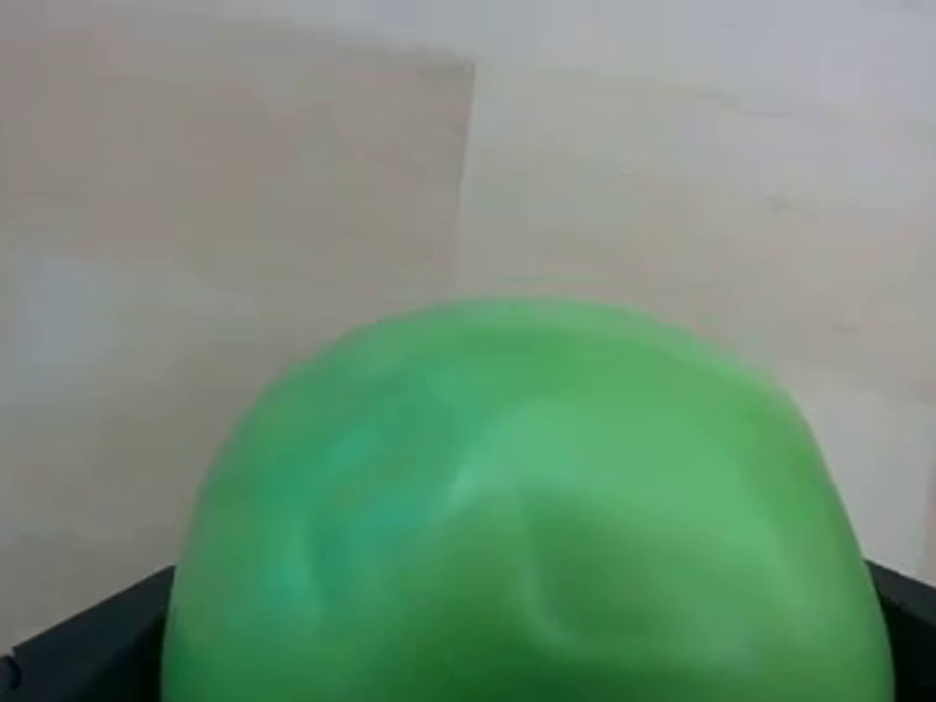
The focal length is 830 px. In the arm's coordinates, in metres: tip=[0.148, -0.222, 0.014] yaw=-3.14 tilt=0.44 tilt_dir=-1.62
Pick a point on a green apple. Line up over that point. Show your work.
Green apple: pixel (526, 672)
Going straight down, the gripper lands at: (531, 587)
Error right in the picture ≈ -0.006 m
Error up in the picture ≈ -0.003 m
Picture right, in the arm's axes = (cos(yaw), sin(yaw)) = (cos(-3.14), sin(-3.14)) = (-1.000, -0.002)
Picture up, in the arm's axes = (-sin(yaw), cos(yaw)) = (0.002, -1.000)
Move = error right × picture right + error up × picture up = -0.006 × (-1.000, -0.002) + (-0.003) × (0.002, -1.000) = (0.006, 0.003) m
New position = tip + move = (0.148, -0.222) + (0.006, 0.003) = (0.154, -0.219) m
Distance to move = √(0.006² + 0.003²) = 0.007 m
Lined up before moving (within 0.02 m)? 0.007 < 0.02, so yes
